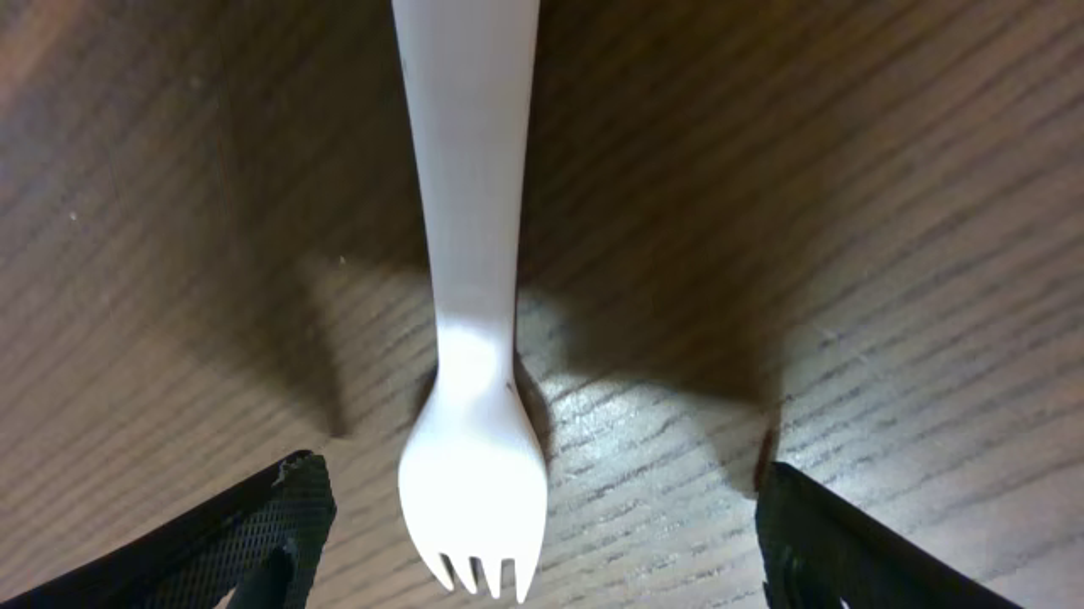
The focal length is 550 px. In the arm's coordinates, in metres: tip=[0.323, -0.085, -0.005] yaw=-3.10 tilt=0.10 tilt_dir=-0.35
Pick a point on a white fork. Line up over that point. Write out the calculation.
White fork: at (471, 466)
Going straight down, the gripper lands at: (536, 497)
Error right in the picture ≈ -0.012 m
Error up in the picture ≈ 0.006 m
Picture right, in the arm's axes = (cos(yaw), sin(yaw)) = (cos(-3.10), sin(-3.10)) = (-0.999, -0.042)
Picture up, in the arm's axes = (-sin(yaw), cos(yaw)) = (0.042, -0.999)
Move = error right · picture right + error up · picture up = -0.012 · (-0.999, -0.042) + 0.006 · (0.042, -0.999) = (0.012, -0.005) m
Goal = tip + move = (0.323, -0.085) + (0.012, -0.005) = (0.335, -0.090) m
Distance to move = √(0.012² + (-0.005)²) = 0.013 m
Lined up before moving (within 0.02 m)? 0.013 < 0.02, so yes
